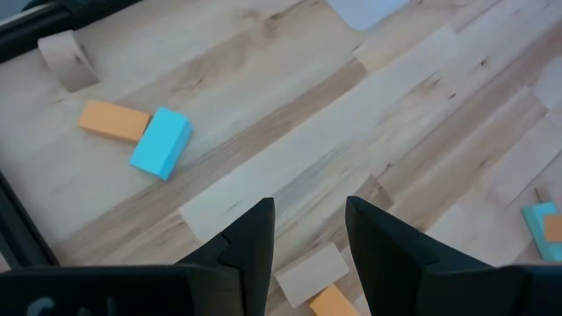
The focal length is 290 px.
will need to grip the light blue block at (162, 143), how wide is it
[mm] 36 millimeters
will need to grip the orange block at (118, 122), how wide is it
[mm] 32 millimeters
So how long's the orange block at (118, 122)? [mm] 60 millimeters
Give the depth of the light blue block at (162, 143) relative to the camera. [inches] 10.2 inches
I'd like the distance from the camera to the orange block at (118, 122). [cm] 27.2 centimeters
